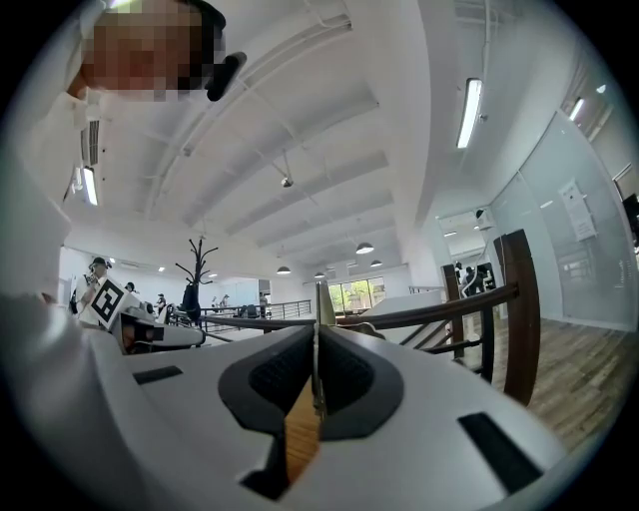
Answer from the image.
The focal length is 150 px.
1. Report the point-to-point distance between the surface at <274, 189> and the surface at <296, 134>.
Around 5.1 ft.
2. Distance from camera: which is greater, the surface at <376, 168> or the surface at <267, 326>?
The surface at <376, 168>.
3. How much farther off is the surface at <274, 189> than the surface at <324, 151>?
Around 2.7 ft.
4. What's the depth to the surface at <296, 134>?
Around 6.7 ft.
